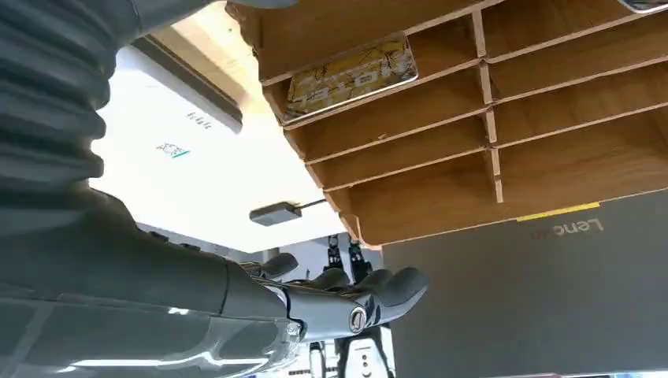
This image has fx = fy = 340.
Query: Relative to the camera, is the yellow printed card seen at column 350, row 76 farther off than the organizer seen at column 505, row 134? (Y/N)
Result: N
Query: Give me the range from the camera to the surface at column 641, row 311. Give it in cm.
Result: 26.8
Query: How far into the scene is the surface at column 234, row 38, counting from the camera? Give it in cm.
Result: 23.9
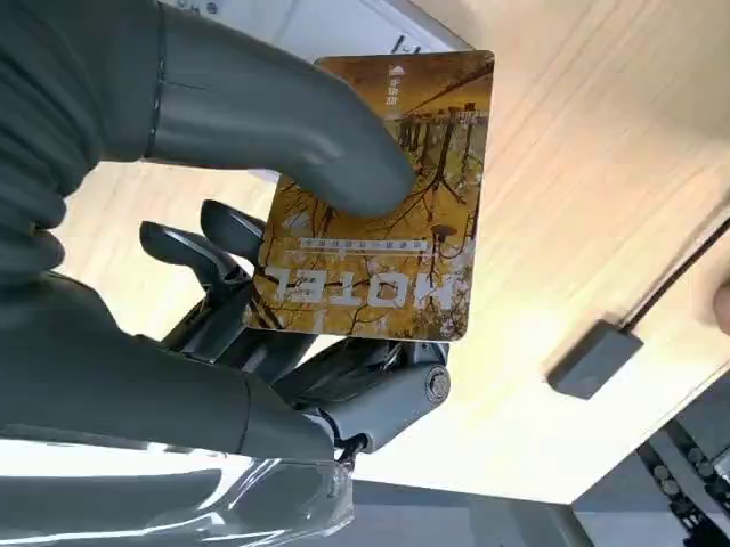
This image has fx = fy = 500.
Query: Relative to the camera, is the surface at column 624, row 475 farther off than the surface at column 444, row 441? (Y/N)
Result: Y
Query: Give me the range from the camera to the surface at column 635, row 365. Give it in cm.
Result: 41.9
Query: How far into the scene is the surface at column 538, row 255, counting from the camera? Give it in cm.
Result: 31.0
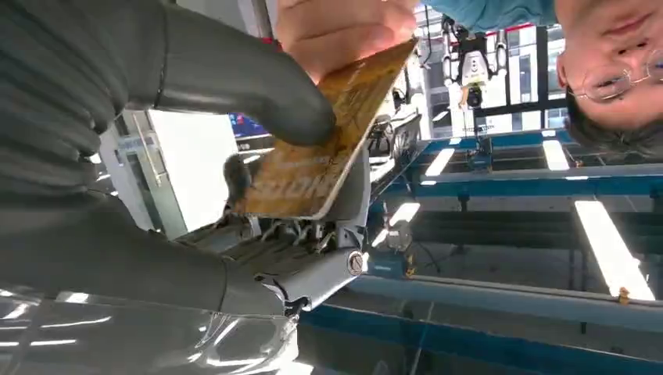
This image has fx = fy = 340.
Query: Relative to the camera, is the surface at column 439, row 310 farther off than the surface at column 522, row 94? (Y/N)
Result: N
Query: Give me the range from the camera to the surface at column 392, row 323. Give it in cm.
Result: 217.4
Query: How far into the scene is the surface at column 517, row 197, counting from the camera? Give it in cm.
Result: 373.6
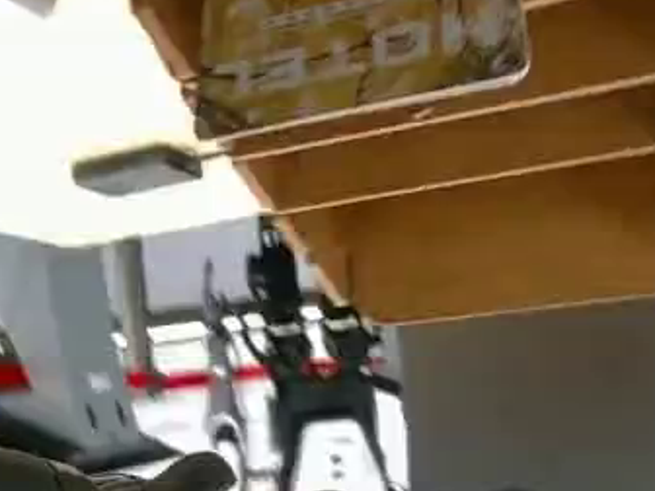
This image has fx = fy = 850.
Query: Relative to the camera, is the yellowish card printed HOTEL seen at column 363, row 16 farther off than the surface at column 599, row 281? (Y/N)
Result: N
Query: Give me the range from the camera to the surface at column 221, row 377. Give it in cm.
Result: 235.9
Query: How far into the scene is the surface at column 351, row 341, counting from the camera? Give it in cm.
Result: 240.1
